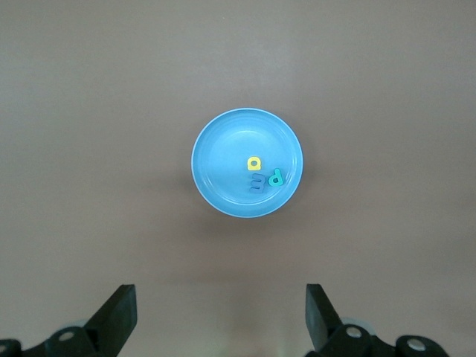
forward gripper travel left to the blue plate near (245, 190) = 14.8 in
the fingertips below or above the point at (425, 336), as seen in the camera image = above
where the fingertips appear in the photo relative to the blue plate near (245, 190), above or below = below
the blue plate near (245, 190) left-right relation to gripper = right
